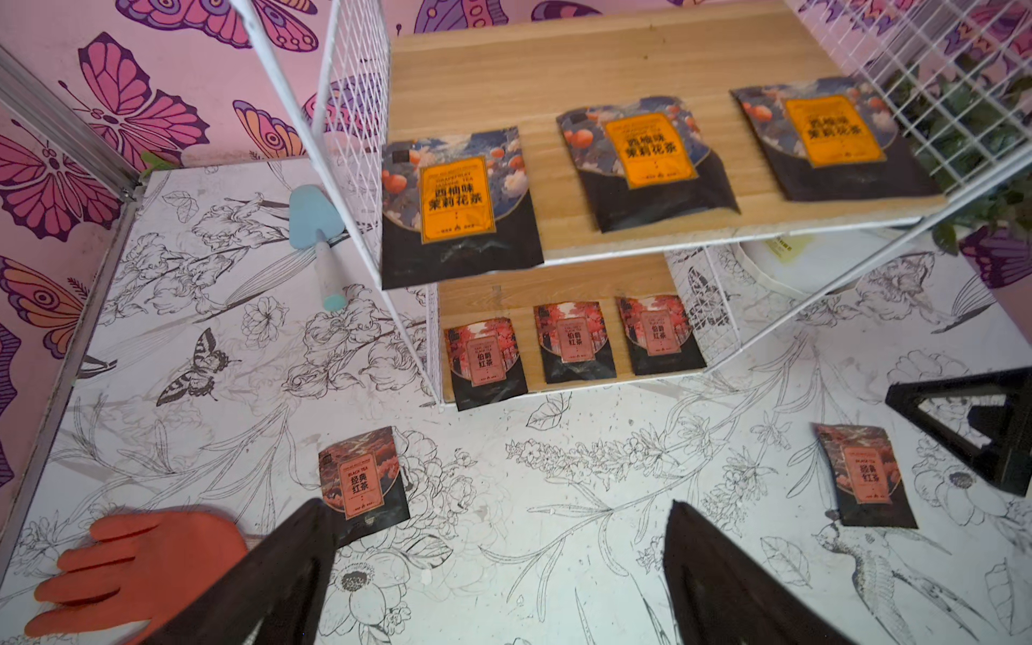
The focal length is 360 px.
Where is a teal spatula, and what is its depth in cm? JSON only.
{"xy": [312, 218], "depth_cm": 48.9}
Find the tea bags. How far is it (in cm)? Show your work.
Pixel: (648, 156)
Edges: (578, 173), (712, 151)
Size in the image = √((712 - 578)² + (173 - 151)²) = 136 px
Actual size ≈ 7.4 cm
Distance = focal length · actual size / size in the image = 360 · 7.4 / 136 = 19.6 cm
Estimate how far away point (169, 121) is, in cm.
52.3
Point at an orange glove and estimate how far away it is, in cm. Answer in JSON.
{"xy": [140, 563], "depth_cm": 32.4}
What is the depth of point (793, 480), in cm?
35.8
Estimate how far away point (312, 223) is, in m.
0.484
